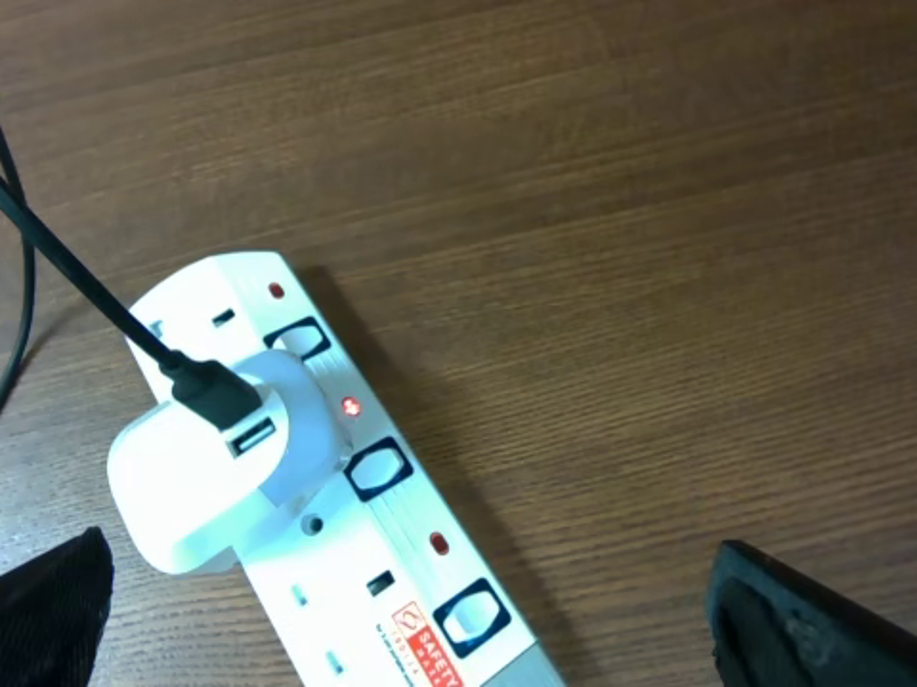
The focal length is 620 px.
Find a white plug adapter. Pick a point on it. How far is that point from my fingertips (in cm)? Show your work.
Where the fingertips would meet: at (409, 569), depth ≈ 9.5 cm
White plug adapter: at (214, 487), depth ≈ 17.4 cm
Forward = object depth - fingertip depth = 17.4 - 9.5 = 7.9 cm
Right of the fingertips ≈ -5.5 cm
Down from the fingertips ≈ 0.6 cm
Total distance = √(forward² + right² + down²) = √(7.9² + (-5.5)² + 0.6²) = 9.6 cm
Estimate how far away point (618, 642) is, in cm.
19.8
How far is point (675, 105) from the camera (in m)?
0.26
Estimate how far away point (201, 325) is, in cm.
22.7
